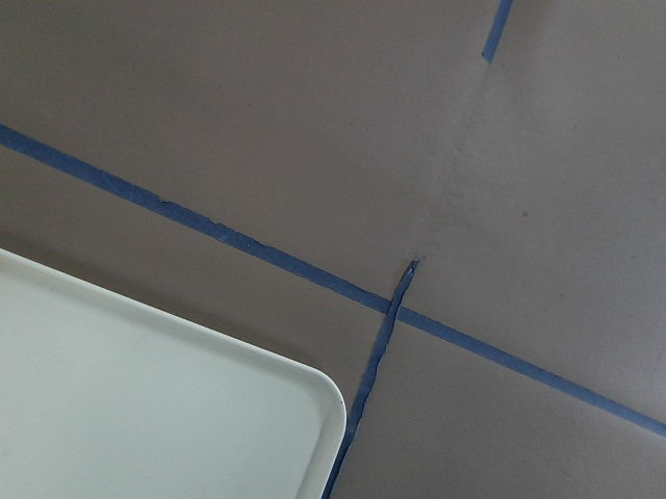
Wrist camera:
- Pick the farther one: the point at 649,252 or the point at 420,219.
- The point at 649,252.
- How much farther from the camera is the point at 633,248 than the point at 417,350? Use metres.
- 0.074 metres.
- i need the depth for the point at 501,264
Use metres.
- 0.365 metres.
- From where this photo was taken, how far away is the point at 523,151? Use metres.
- 0.378 metres.
- Let me know whether the point at 185,343 is farther from the camera than 0.2 metres. Return a boolean.
- True
- Distance, the point at 649,252 to the point at 185,343? Use metres.
- 0.391 metres.
